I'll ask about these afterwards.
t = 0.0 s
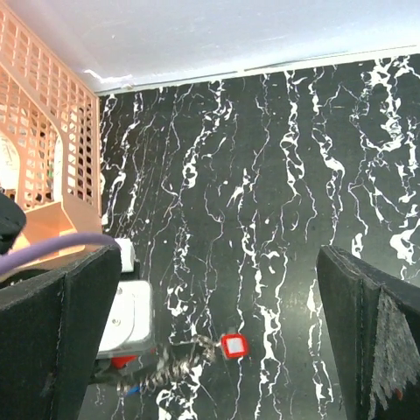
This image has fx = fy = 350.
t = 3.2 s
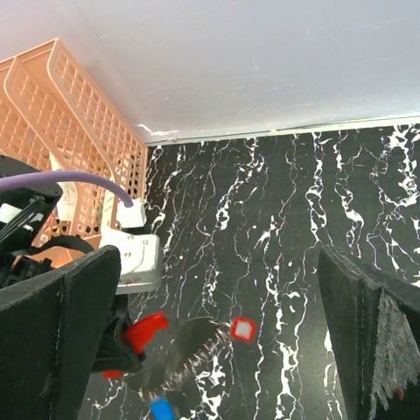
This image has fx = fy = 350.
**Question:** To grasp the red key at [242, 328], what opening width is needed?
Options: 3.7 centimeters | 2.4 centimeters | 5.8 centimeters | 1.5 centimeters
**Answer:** 3.7 centimeters

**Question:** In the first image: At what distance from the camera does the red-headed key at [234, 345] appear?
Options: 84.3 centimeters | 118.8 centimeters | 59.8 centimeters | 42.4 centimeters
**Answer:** 42.4 centimeters

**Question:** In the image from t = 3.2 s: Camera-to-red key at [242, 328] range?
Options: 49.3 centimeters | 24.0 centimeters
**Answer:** 49.3 centimeters

